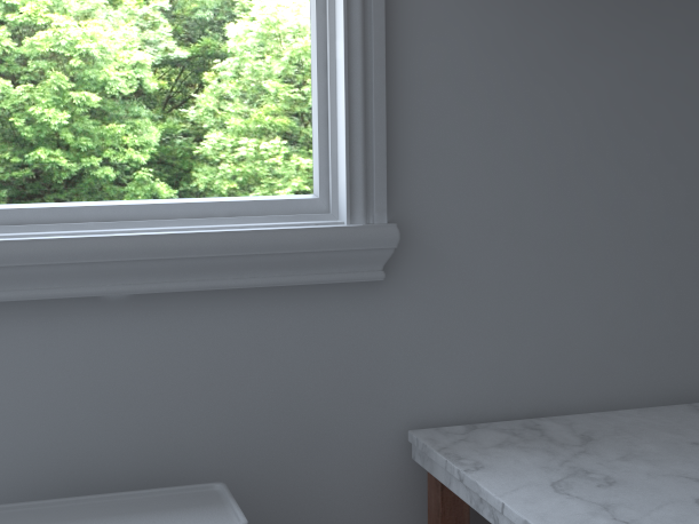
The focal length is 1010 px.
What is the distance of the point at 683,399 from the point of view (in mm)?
1967

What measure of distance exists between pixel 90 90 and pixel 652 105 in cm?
1252

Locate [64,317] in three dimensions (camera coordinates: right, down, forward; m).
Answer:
(-0.46, 0.09, 1.60)

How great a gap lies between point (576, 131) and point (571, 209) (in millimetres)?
141

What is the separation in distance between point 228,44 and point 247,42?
27cm

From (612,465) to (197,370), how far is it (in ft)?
2.23

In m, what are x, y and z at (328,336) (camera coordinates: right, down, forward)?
(-0.04, 0.13, 1.74)

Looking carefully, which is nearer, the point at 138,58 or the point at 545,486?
the point at 545,486

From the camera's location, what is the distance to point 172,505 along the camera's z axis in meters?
1.54

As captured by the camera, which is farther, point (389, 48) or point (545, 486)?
point (389, 48)

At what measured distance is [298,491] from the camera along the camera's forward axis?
1753 millimetres

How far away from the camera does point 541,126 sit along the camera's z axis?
1.82m

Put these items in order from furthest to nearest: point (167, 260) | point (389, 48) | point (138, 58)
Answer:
point (138, 58)
point (389, 48)
point (167, 260)

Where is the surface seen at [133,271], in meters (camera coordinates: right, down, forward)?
(-0.34, 0.02, 1.59)

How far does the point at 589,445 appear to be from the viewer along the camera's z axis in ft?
5.55

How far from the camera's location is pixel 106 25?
13.6 m

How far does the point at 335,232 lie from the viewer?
1672mm

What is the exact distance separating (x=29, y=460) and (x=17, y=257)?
338 millimetres

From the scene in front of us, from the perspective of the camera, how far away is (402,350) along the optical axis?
1.78 metres

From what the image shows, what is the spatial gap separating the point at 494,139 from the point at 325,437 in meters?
0.60

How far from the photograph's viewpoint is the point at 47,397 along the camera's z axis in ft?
5.27

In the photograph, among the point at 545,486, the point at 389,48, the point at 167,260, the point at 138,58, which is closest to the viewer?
the point at 545,486

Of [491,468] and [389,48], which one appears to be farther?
[389,48]
